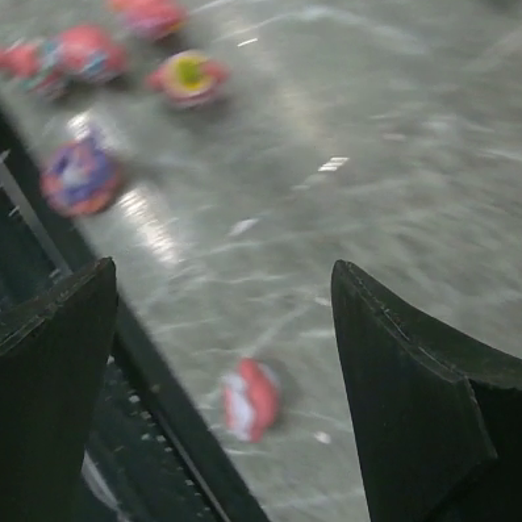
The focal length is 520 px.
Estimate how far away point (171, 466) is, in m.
0.420
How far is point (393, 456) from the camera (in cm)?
8.7
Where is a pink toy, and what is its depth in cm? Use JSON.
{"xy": [147, 8], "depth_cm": 38.4}
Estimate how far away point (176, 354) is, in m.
0.424
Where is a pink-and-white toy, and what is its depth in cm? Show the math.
Pixel: (192, 79)
Endpoints: (171, 103), (207, 57)
Apparent span = √((207 - 171)² + (103 - 57)²) = 58 px
Actual span ≈ 4.4 cm
Depth = focal length · actual span / apparent span = 520 · 4.4 / 58 = 39.4 cm
